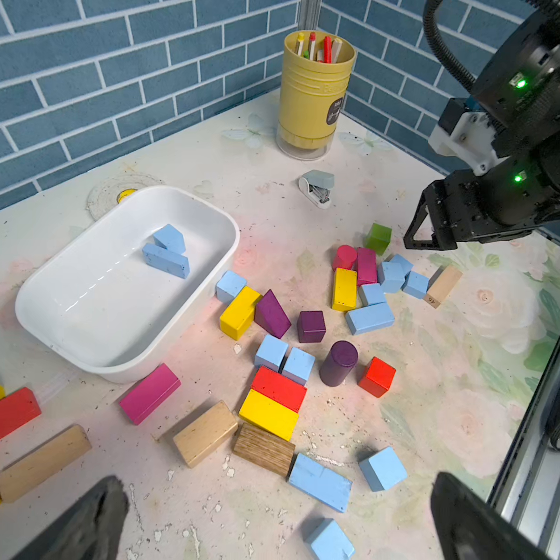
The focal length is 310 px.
Question: Give the straight-line distance between the pink brick located at x=150, y=391 and the tool tip. Answer in cm. Return JSON.
Answer: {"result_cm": 28.0}

Question: Give the along-axis distance from the fingertip plane to the white tray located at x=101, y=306. Answer in cm. Return JSON.
Answer: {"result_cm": 28.8}

Question: Lateral offset direction of the white tray relative to the TCP: left or right? Return JSON.
Answer: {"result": "left"}

